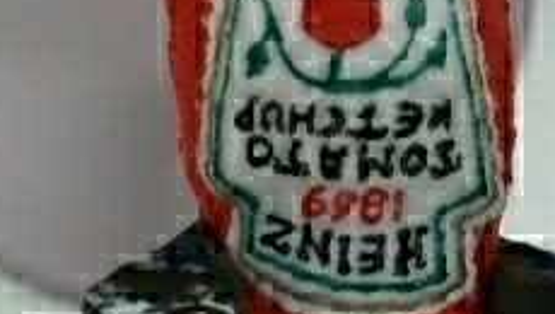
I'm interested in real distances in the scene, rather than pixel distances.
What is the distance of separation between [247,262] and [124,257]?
0.487 ft

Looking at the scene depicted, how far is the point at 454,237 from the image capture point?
14.6cm

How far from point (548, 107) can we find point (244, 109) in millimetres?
172

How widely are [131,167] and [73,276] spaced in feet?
0.153

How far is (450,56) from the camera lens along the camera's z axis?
5.46 inches

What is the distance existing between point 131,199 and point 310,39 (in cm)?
15.4

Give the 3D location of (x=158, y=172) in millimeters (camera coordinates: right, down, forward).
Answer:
(-44, 6, 273)

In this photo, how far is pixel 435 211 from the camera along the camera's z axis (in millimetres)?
144

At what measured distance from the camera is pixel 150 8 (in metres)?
0.265

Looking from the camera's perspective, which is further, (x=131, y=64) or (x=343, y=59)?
(x=131, y=64)

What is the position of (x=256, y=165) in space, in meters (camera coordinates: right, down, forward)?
(-0.004, 0.002, 0.140)

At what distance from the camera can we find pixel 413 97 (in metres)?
0.139

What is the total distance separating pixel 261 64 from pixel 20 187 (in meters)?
0.165

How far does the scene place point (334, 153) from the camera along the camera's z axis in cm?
13.9

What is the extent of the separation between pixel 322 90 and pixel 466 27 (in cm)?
2.8

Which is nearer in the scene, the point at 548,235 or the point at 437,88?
the point at 437,88

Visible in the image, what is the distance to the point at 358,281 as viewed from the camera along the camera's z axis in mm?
143

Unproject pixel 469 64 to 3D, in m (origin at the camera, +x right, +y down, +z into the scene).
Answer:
(0.035, -0.017, 0.140)

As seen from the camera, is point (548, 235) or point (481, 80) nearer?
point (481, 80)

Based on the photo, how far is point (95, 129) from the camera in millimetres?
270

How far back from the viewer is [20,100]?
26.6 centimetres
